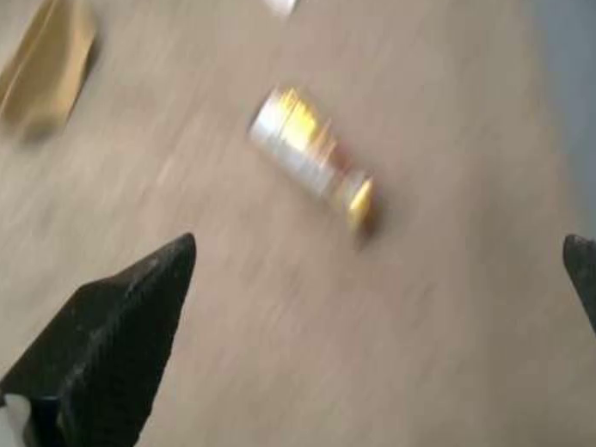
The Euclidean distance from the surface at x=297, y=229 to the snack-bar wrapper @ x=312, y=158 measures seven centimetres.
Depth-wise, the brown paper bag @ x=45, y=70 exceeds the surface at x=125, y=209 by ten centimetres.
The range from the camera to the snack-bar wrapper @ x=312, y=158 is fifty centimetres.
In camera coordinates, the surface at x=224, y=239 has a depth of forty-eight centimetres.
